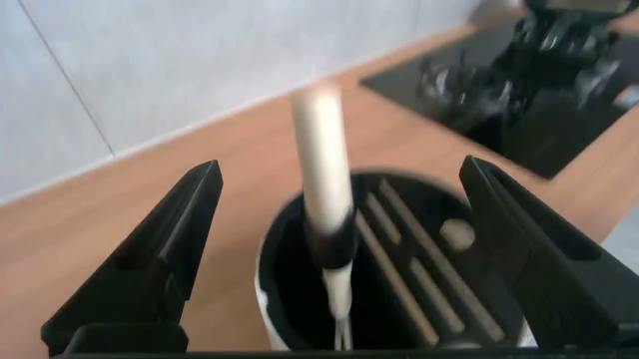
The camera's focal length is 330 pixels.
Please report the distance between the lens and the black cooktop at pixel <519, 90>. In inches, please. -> 28 in
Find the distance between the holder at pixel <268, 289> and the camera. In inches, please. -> 6 in
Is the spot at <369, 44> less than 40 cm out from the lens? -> No
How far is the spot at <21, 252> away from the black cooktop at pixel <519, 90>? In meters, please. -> 0.94 m
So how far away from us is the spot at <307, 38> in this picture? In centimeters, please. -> 69 cm
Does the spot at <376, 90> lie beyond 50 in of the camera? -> No
